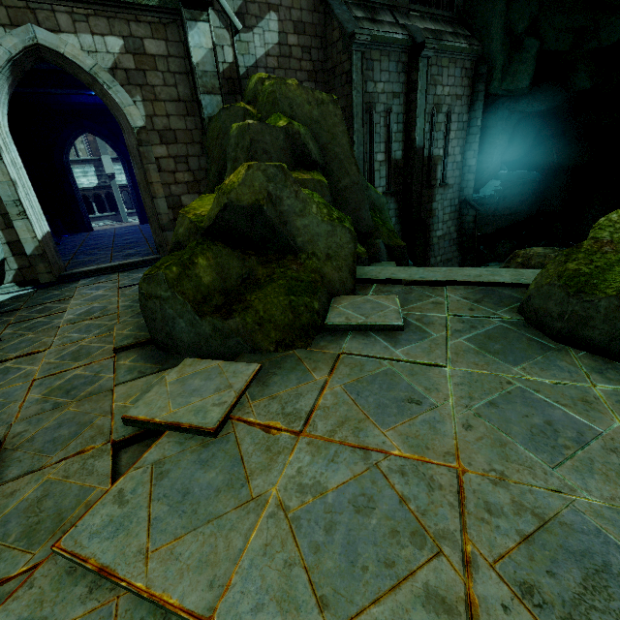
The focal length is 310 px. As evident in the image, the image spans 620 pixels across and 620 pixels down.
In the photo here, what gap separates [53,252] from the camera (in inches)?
321

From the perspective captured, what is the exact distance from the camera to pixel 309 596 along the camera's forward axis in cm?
161

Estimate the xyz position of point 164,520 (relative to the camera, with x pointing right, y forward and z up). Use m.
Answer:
(-0.97, 2.07, -1.41)

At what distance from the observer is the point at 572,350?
344 cm

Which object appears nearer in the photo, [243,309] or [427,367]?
[427,367]

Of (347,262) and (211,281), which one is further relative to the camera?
(347,262)

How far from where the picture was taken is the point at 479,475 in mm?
2174

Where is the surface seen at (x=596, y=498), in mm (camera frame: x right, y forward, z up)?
(1823, 1975, -1200)

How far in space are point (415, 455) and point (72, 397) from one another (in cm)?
378

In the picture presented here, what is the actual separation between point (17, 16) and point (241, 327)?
8767mm

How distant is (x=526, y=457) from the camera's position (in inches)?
89.7

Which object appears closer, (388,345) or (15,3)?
(388,345)

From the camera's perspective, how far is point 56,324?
5.72 metres

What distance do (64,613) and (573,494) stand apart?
3.11m

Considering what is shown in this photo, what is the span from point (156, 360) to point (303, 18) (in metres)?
12.5

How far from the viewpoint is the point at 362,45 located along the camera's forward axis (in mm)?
10102

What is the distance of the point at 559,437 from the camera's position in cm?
242

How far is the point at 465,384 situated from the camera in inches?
121

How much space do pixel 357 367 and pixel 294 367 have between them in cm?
71

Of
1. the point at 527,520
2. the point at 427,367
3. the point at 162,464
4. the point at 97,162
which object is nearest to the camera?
the point at 527,520

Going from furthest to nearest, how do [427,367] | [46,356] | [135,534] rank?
[46,356] → [427,367] → [135,534]

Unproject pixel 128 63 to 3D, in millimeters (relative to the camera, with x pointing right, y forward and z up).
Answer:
(-4491, 7664, 6095)

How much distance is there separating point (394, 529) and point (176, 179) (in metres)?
9.74
